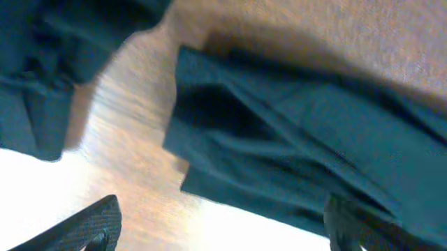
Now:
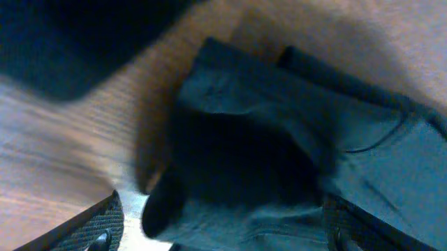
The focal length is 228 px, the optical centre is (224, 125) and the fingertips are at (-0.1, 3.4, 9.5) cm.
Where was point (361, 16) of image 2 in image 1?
[287, 25]
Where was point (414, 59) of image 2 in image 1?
[345, 47]
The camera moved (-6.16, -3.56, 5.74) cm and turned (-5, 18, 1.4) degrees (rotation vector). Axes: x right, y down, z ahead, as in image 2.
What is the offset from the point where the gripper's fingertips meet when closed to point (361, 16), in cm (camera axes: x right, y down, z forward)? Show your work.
Same point in image 1: (287, 25)
Lens distortion: small
Without the rotation = (287, 25) rotated by (5, -18, -1.4) degrees = (212, 4)
Shift in x = 212 - 361 = -149 px
Pixels from centre = 212 - 224 = -12 px
Depth = (focal length · move right - pixels from centre · move ahead) / shift = (228 · (-6.16) - (-12) · 5.74) / (-149) = (-1404.48 - (-68.88)) / (-149) = -1335.6 / (-149) = 9.0 cm
Right of the camera ≈ 5.5 cm
Down from the camera ≈ -4.4 cm
From the fingertips = (right, down, depth) - fingertips = (5.5, -4.4, 9.0) - (-0.1, 3.4, 9.5) = (5.6, -7.8, -0.5) cm
Between the fingers? no
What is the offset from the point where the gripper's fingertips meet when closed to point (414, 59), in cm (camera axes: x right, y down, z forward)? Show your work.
Same point in image 1: (345, 47)
Lens distortion: small
Without the rotation = (345, 47) rotated by (5, -18, -1.4) degrees = (264, 32)
Shift in x = 264 - 414 = -150 px
Pixels from centre = 264 - 224 = 40 px
Depth = (focal length · move right - pixels from centre · move ahead) / shift = (228 · (-6.16) - 40 · 5.74) / (-150) = (-1404.48 - 229.6) / (-150) = -1634.08 / (-150) = 10.9 cm
Right of the camera ≈ 9.3 cm
Down from the camera ≈ -3.2 cm
From the fingertips = (right, down, depth) - fingertips = (9.3, -3.2, 10.9) - (-0.1, 3.4, 9.5) = (9.4, -6.6, 1.4) cm
Between the fingers? no
